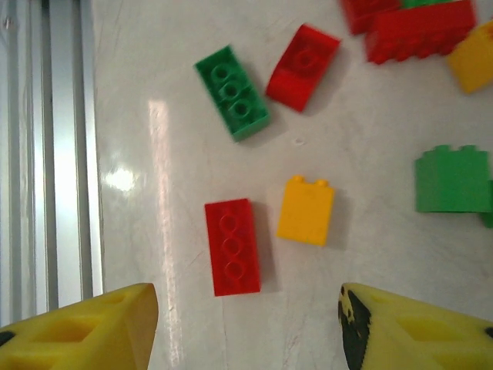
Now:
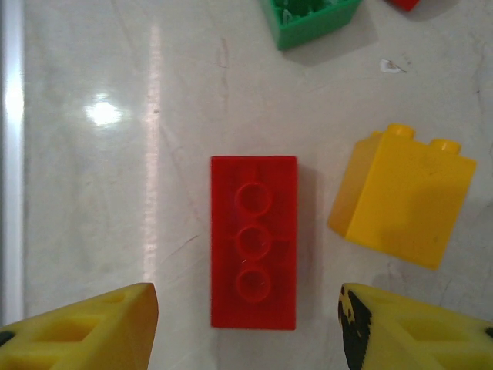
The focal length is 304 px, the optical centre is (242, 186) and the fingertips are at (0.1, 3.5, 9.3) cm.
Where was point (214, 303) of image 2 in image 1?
[215, 283]
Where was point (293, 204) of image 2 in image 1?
[250, 223]
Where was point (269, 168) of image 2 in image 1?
[234, 206]
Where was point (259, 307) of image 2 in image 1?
[239, 281]
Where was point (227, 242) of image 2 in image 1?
[218, 248]
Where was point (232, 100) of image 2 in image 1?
[213, 172]
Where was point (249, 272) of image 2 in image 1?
[231, 263]
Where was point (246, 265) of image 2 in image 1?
[229, 259]
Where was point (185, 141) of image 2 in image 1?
[190, 197]
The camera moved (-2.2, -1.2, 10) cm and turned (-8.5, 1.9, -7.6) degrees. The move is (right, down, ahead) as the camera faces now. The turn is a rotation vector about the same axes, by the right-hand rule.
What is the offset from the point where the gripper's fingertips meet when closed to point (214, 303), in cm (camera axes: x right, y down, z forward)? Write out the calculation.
Match in image 1: (215, 283)
Lens distortion: small
Without the rotation = (215, 283) rotated by (8.5, -1.9, 7.6) degrees = (197, 231)
Parallax in y = 231 − 303 = -72 px
Pixels from centre = 231 − 186 = 45 px
Depth = (focal length × move down − pixels from centre × move ahead) ÷ parallax = (304 × (-1.2) − 45 × 10) ÷ (-72) = (-364.8 − 450) ÷ (-72) = -814.8 ÷ (-72) = 11.3 cm
Right of the camera = (x − centre x) × depth ÷ focal length = (214 − 242) × 11.3 ÷ 304 = -1.0 cm
Down from the camera = (y − centre y) × depth ÷ focal length = (303 − 186) × 11.3 ÷ 304 = 4.3 cm
From the fingertips = (right, down, depth) − fingertips = (-1.0, 4.3, 11.3) − (0.1, 3.5, 9.3) = (-1.1, 0.8, 2.0) cm
Between the fingers? maybe
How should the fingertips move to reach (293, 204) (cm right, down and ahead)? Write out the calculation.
Match in image 1: (250, 223)
Lens distortion: small
Without the rotation = (250, 223) rotated by (8.5, -1.9, 7.6) degrees = (238, 178)
Parallax in x = 238 − 293 = -55 px
Pixels from centre = 238 − 242 = -4 px
Depth = (focal length × move right − pixels from centre × move ahead) ÷ parallax = (304 × (-2.2) − (-4) × 10) ÷ (-55) = (-668.8 − (-40)) ÷ (-55) = -628.8 ÷ (-55) = 11.4 cm
Right of the camera = (x − centre x) × depth ÷ focal length = (293 − 242) × 11.4 ÷ 304 = 1.9 cm
Down from the camera = (y − centre y) × depth ÷ focal length = (204 − 186) × 11.4 ÷ 304 = 0.7 cm
From the fingertips = (right, down, depth) − fingertips = (1.9, 0.7, 11.4) − (0.1, 3.5, 9.3) = (1.8, -2.8, 2.1) cm
Between the fingers? no
